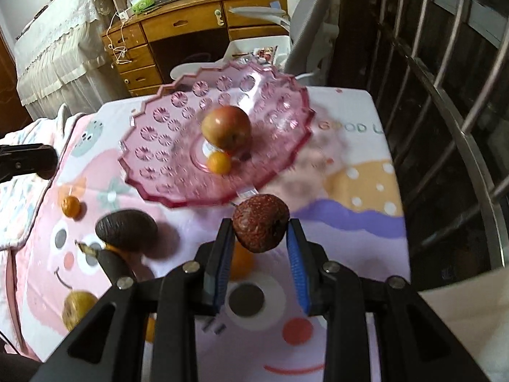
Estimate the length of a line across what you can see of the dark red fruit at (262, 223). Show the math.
Physical span ≈ 3.0 cm
Edges: (250, 196), (273, 248)
Span in the image = √((273 - 250)² + (248 - 196)²) = 57 px
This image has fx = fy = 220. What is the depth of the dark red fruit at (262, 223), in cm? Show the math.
Depth = focal length · physical span / span in the image = 220 · 3.0 / 57 = 11.6 cm
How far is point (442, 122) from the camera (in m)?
0.286
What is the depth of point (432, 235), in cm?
30.6
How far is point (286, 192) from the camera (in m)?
0.282
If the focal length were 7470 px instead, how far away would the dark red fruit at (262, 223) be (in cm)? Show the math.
Depth = focal length · physical span / span in the image = 7470 · 3.0 / 57 = 393.2 cm
